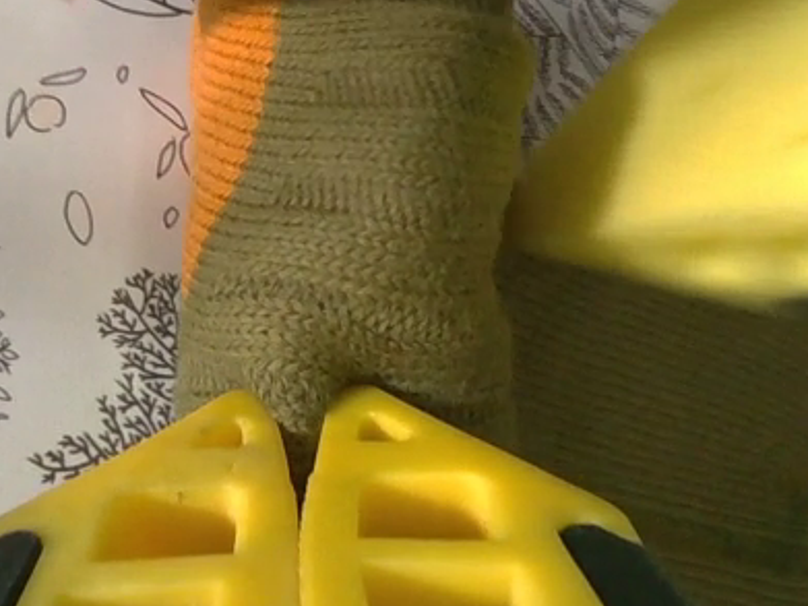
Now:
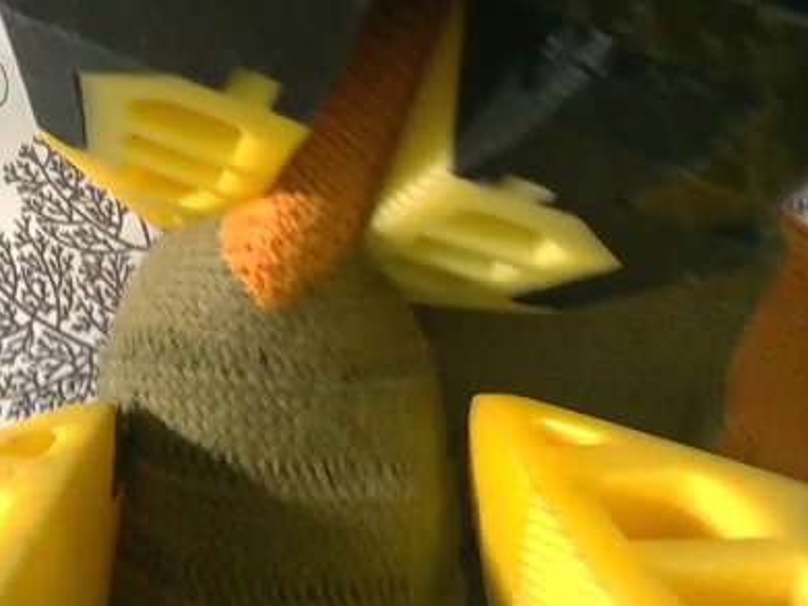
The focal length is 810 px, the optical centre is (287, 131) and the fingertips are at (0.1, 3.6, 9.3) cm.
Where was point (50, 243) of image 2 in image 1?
[157, 402]
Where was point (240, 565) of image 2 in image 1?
out of view
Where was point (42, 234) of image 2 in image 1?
[147, 393]
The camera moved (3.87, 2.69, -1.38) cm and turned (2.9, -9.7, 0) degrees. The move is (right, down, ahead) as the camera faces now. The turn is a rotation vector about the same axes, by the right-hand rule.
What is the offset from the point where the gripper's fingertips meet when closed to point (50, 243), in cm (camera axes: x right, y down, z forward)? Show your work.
Same point in image 1: (157, 402)
Lens distortion: small
Without the rotation = (157, 402) rotated by (-2.9, 9.7, 0) degrees = (294, 445)
Disparity in x = 294 - 50 = 244 px
Pixels from centre = 294 - 287 = 7 px
Depth = (focal length · move right - pixels from centre · move ahead) / disparity = (810 · 3.87 - 7 · (-1.38)) / 244 = (3134.7 - (-9.66)) / 244 = 3144.36 / 244 = 12.9 cm
Right of the camera = (x - centre x) · depth / focal length = (50 - 287) · 12.9 / 810 = -3.8 cm
Down from the camera = (y - centre y) · depth / focal length = (243 - 131) · 12.9 / 810 = 1.8 cm
Offset = (right, down, depth) - fingertips = (-3.8, 1.8, 12.9) - (0.1, 3.6, 9.3) = (-3.9, -1.8, 3.6) cm
Between the fingers? no
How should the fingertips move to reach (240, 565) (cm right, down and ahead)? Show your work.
Same point in image 1: out of view, so can't triangulate
Depth ≈ 8.3 cm
Right of the camera = (x - centre x) · depth / focal length = (240 - 287) · 8.3 / 810 = -0.5 cm
Down from the camera = (y - centre y) · depth / focal length = (565 - 131) · 8.3 / 810 = 4.4 cm
Offset = (right, down, depth) - fingertips = (-0.5, 4.4, 8.3) - (0.1, 3.6, 9.3) = (-0.6, 0.8, -1.0) cm
Between the fingers? yes
